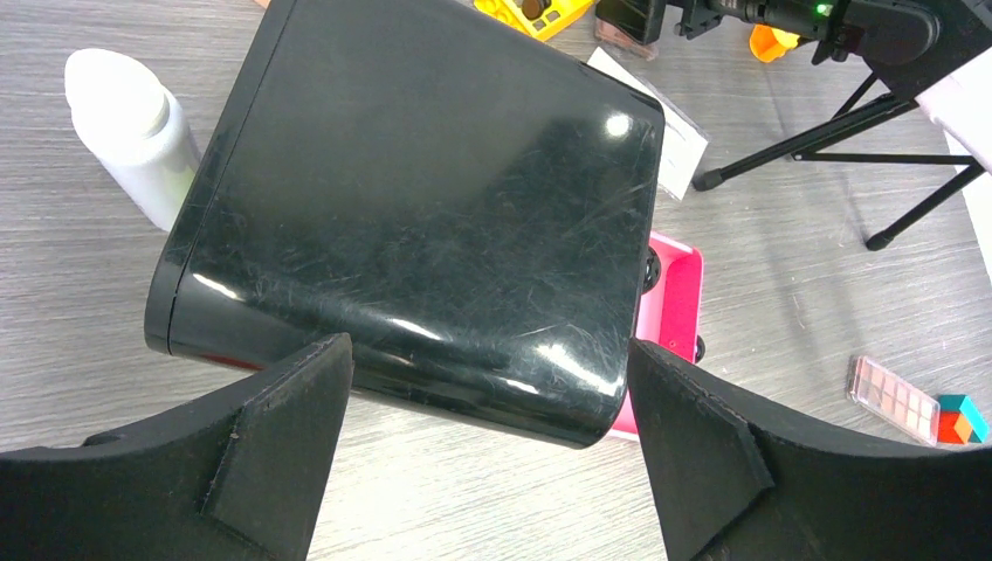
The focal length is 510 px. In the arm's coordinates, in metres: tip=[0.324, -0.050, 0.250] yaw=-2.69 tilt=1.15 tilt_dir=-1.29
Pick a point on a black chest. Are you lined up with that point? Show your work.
Black chest: at (410, 199)
Going straight down, the gripper lands at: (445, 359)
Error right in the picture ≈ -0.016 m
Error up in the picture ≈ 0.063 m
Picture right, in the arm's axes = (cos(yaw), sin(yaw)) = (cos(-2.69), sin(-2.69)) = (-0.900, -0.436)
Picture up, in the arm's axes = (-sin(yaw), cos(yaw)) = (0.436, -0.900)
Move = error right × picture right + error up × picture up = -0.016 × (-0.900, -0.436) + 0.063 × (0.436, -0.900) = (0.042, -0.050) m
Goal = tip + move = (0.324, -0.050) + (0.042, -0.050) = (0.366, -0.100) m
Length of the move = √(0.042² + (-0.050)²) = 0.065 m
Lined up (within 0.02 m)? 0.065 ≥ 0.02, so no
